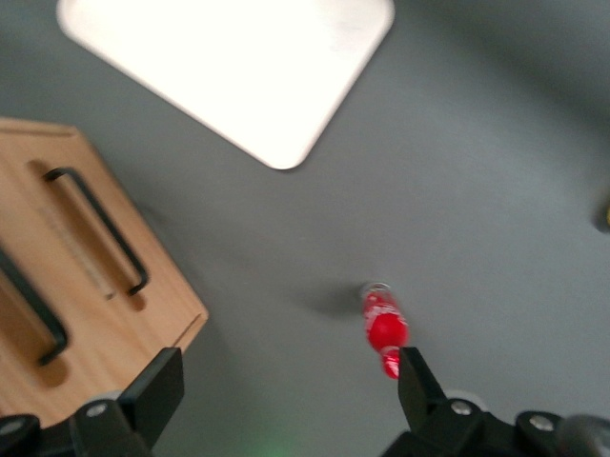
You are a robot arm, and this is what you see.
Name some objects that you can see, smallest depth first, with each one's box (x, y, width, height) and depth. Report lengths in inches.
1. wooden drawer cabinet: [0, 119, 208, 308], 15.1 in
2. red bottle: [361, 283, 48, 96], 17.4 in
3. white rectangular board: [57, 0, 337, 169], 19.9 in

